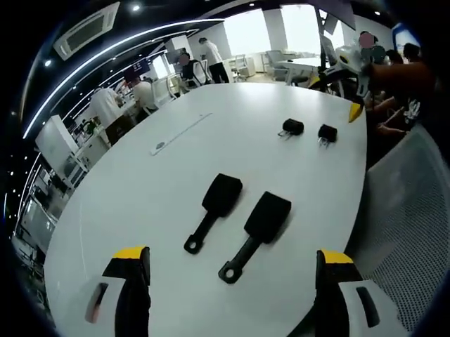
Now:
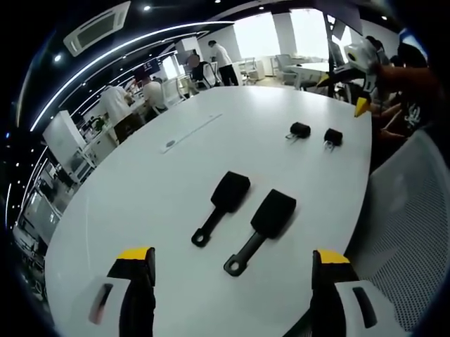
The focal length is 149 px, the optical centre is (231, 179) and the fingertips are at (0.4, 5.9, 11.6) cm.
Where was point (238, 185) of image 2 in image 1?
[230, 188]
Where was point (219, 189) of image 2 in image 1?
[210, 192]
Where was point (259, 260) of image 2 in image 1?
[256, 265]
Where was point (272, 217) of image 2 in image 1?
[267, 221]
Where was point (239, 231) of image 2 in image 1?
[233, 236]
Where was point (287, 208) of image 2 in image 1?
[282, 210]
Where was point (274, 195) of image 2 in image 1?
[268, 198]
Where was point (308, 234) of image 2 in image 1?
[305, 236]
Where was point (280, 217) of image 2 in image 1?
[274, 221]
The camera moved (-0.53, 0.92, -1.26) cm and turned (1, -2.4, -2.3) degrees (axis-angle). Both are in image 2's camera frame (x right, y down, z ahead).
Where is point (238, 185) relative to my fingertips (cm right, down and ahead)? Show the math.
Match in image 1: (230, 188)
Lens distortion: small
Without the rotation = (230, 188) rotated by (-1, 2.4, 2.3) degrees = (236, 191)
Disparity in y = 191 − 185 = 6 px, too small to triangulate
Depth ≈ 27.6 cm
Right of the camera = (x − centre x) × depth ÷ focal length = (238 − 231) × 27.6 ÷ 149 = 1.3 cm
Down from the camera = (y − centre y) × depth ÷ focal length = (185 − 179) × 27.6 ÷ 149 = 1.1 cm
From the fingertips = (right, down, depth) − fingertips = (1.3, 1.1, 27.6) − (0.4, 5.9, 11.6) = (0.9, -4.8, 16.0) cm
Between the fingers? no
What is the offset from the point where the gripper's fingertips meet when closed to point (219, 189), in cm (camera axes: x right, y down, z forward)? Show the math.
Match in image 1: (210, 192)
Lens distortion: small
Without the rotation = (210, 192) rotated by (-1, 2.4, 2.3) degrees = (216, 194)
Disparity in y = 194 − 189 = 5 px, too small to triangulate
Depth ≈ 28.4 cm
Right of the camera = (x − centre x) × depth ÷ focal length = (219 − 231) × 28.4 ÷ 149 = -2.3 cm
Down from the camera = (y − centre y) × depth ÷ focal length = (189 − 179) × 28.4 ÷ 149 = 1.9 cm
From the fingertips = (right, down, depth) − fingertips = (-2.3, 1.9, 28.4) − (0.4, 5.9, 11.6) = (-2.7, -4.0, 16.8) cm
Between the fingers? no
